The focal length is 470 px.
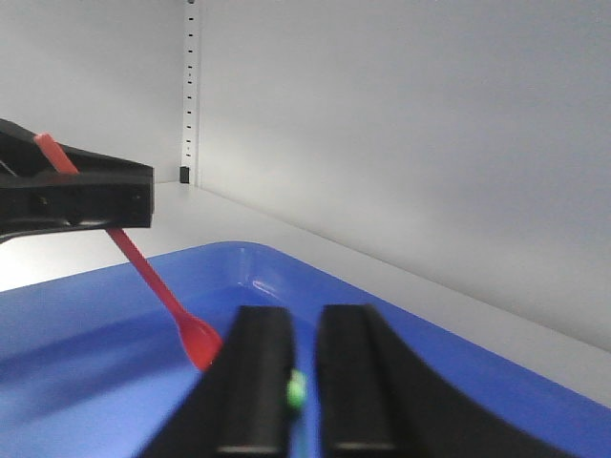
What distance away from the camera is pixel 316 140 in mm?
511

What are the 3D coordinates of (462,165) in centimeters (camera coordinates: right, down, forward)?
(13.5, -4.0, 40.5)

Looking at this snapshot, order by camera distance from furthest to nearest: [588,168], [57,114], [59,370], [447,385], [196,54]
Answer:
[196,54]
[57,114]
[588,168]
[59,370]
[447,385]

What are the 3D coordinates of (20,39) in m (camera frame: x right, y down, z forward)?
(-0.293, -0.178, 0.492)

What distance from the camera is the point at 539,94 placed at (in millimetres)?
360

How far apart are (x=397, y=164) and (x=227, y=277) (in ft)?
0.63

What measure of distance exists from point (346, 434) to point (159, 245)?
0.45m

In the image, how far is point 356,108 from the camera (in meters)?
0.47

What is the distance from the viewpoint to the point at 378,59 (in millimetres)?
449

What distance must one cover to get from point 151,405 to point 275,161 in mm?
347

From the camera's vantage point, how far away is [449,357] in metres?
0.28

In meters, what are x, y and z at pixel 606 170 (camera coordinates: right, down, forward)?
(0.213, -0.029, 0.336)

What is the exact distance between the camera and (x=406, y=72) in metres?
0.43

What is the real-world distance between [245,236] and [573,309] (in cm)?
32.1

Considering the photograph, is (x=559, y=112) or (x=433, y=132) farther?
(x=433, y=132)

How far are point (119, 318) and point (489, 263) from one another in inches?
11.47

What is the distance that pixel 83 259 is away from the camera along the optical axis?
1.424 feet

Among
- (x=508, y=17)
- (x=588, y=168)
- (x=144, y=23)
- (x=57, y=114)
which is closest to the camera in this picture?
(x=588, y=168)

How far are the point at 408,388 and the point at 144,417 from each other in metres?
0.21

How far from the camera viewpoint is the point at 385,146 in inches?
17.88

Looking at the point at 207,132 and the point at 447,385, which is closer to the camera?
the point at 447,385

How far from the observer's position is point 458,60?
1.305 ft

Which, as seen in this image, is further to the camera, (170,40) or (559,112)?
(170,40)
